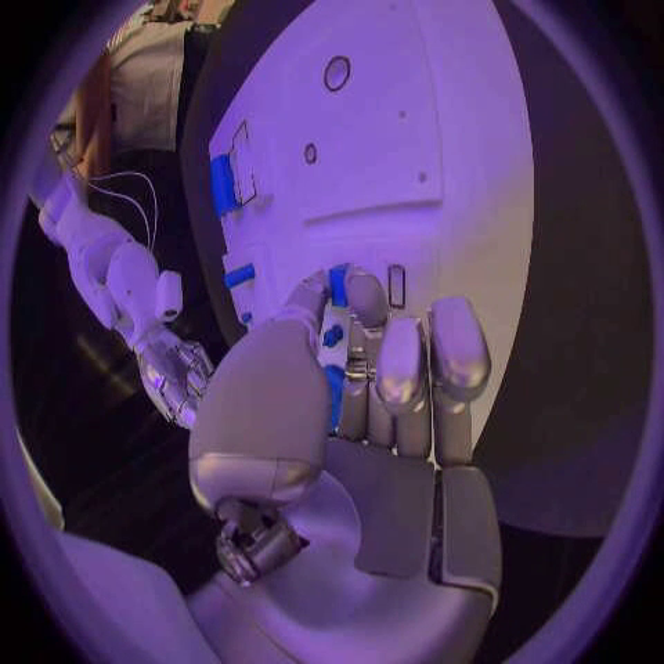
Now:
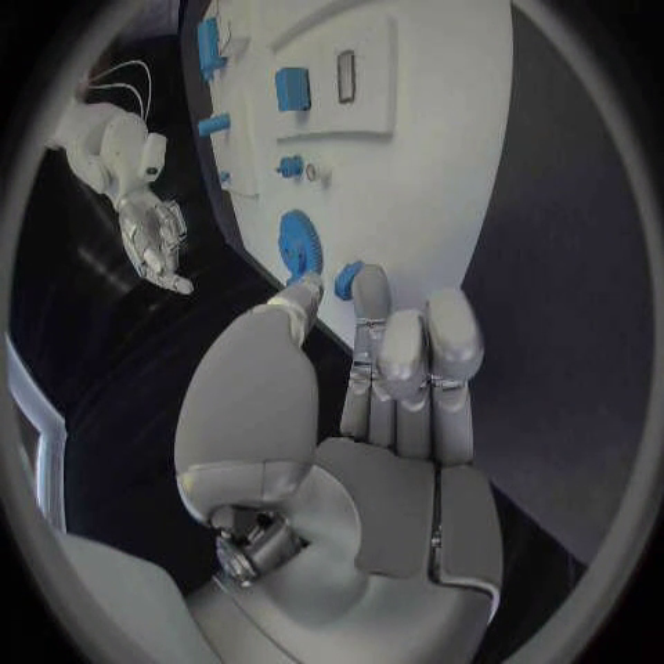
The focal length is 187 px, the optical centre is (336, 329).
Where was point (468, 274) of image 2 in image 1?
[492, 414]
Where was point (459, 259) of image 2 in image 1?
[485, 407]
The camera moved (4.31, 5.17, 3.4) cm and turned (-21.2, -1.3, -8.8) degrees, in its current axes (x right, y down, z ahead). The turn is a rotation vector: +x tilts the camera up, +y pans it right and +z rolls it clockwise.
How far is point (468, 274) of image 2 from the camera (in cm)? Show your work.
In image 1: (492, 414)
Lens distortion: too large to triangulate
Depth by eye ≈ 8.5 cm
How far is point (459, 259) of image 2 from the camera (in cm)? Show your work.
In image 1: (485, 407)
Lens distortion: too large to triangulate
Depth by eye ≈ 8.6 cm
